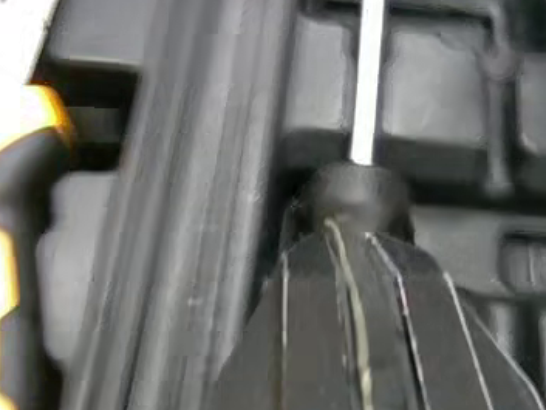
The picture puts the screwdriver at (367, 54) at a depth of 131 mm.
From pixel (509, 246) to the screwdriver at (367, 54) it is 50 mm.
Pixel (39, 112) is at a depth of 120 mm.
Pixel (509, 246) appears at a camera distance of 119 mm.
